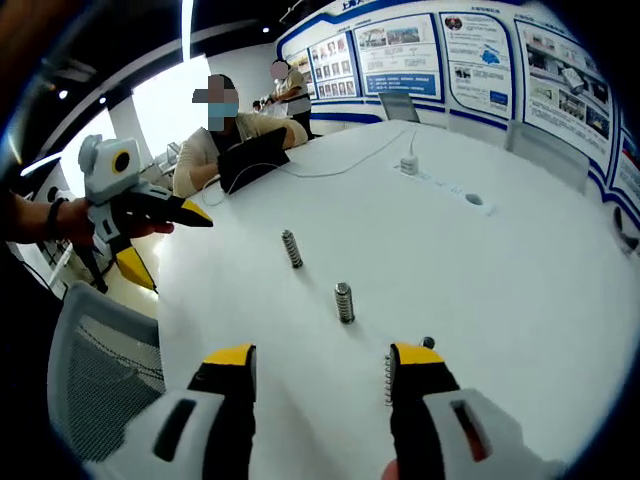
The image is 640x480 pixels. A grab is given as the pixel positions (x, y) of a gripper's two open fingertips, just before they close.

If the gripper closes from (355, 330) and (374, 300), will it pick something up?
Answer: No

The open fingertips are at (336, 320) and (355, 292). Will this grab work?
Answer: Yes

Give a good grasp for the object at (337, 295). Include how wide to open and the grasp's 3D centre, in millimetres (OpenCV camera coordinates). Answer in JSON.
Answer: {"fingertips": [[326, 309], [364, 302]], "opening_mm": 37, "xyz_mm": [21, 56, 198]}

